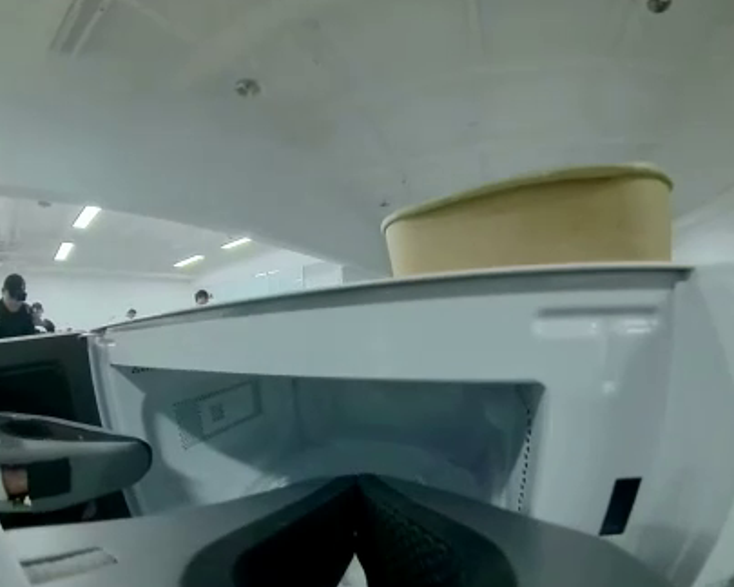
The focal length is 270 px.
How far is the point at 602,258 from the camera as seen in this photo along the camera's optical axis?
109 mm

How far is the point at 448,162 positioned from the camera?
4.00 m

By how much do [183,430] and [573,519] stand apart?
1.061 feet

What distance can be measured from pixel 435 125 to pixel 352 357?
13.110 feet

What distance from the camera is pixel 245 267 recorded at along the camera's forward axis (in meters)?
6.30

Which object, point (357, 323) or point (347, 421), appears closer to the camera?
point (357, 323)

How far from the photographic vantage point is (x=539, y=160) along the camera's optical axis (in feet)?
12.08

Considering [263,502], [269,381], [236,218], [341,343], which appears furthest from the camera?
[236,218]

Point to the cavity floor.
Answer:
(328, 453)

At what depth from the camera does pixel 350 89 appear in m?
2.76

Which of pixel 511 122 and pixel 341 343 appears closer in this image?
pixel 341 343

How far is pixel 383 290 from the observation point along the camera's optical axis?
0.315 feet

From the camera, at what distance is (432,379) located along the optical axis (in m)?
0.09

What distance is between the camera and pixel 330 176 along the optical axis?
13.282 ft

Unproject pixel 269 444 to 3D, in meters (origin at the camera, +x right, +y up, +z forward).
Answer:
(-0.138, -0.208, 0.332)

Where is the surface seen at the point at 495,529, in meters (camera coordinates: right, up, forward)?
(0.037, -0.064, 0.055)

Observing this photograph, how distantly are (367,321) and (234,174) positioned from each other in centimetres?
383.7

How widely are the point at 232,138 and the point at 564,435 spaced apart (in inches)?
146.74
